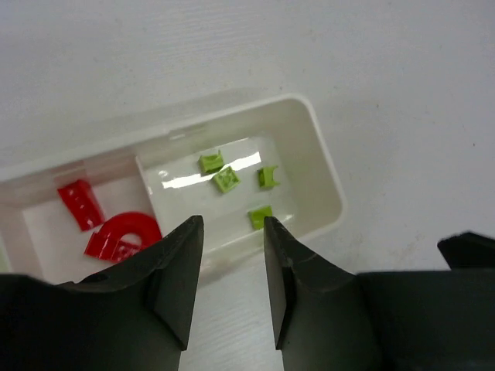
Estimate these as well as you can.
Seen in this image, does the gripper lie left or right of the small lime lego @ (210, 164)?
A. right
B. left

A

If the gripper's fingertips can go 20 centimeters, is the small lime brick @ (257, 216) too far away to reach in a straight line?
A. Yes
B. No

B

